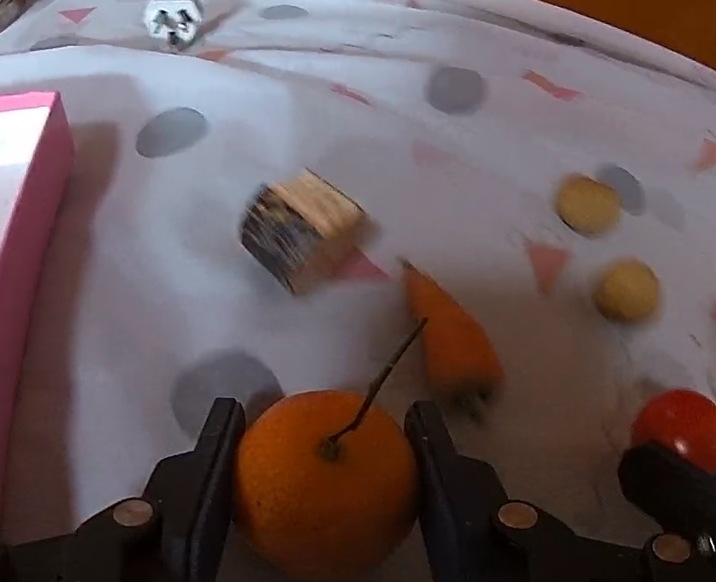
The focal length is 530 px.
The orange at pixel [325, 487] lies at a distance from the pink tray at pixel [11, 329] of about 9.7 cm.
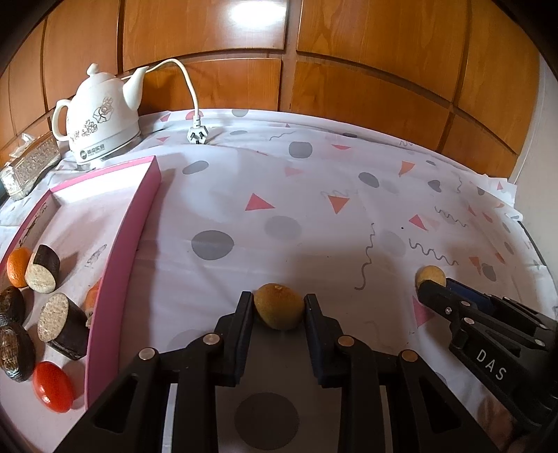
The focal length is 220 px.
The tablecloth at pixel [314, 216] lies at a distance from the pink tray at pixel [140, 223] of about 15.2 cm.
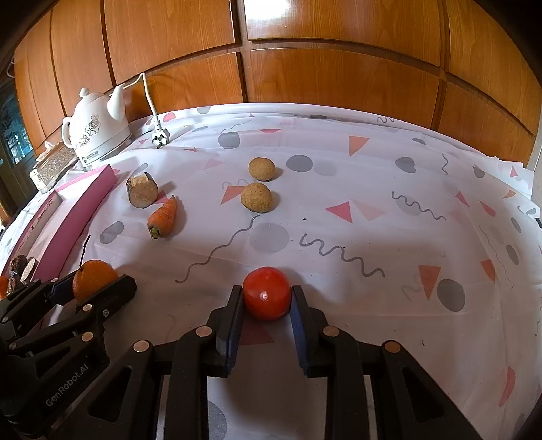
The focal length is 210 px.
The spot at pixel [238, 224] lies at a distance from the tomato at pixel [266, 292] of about 7.8 cm.
